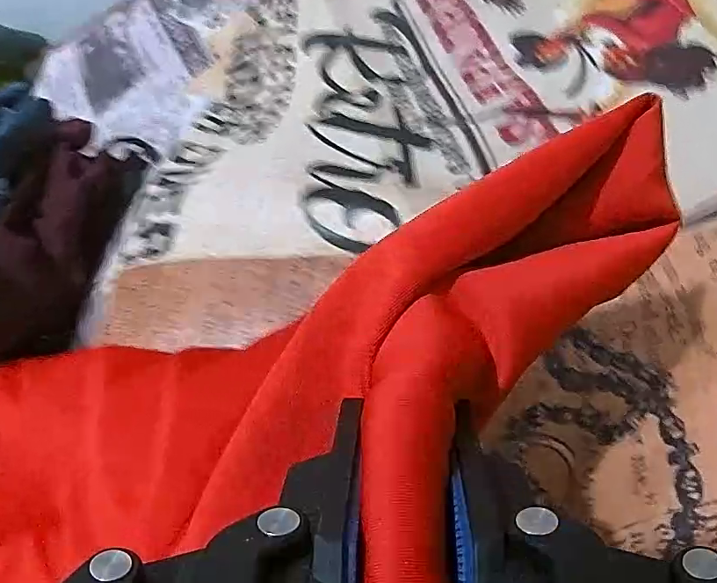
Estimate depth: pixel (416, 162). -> About 33.0 cm
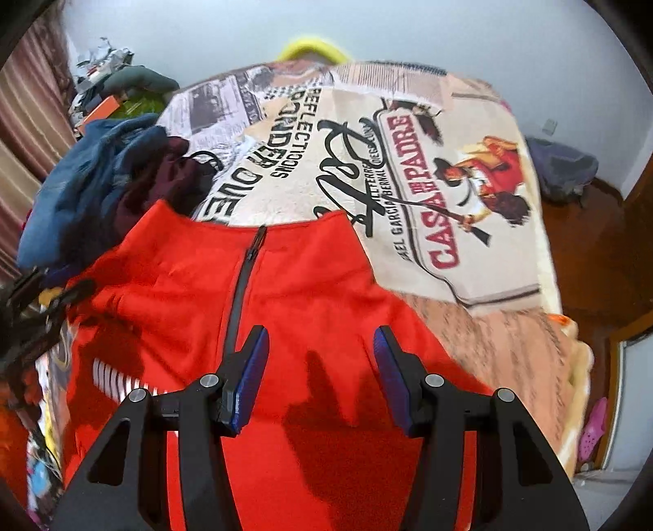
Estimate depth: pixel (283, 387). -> About 17.5 cm
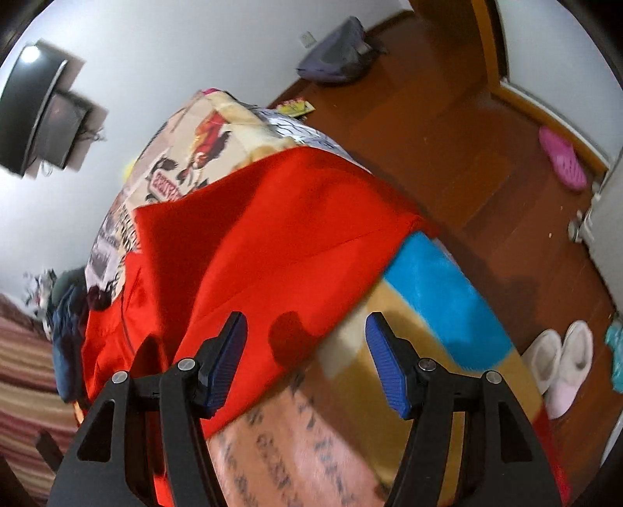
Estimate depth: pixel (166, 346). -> About 14.5 cm
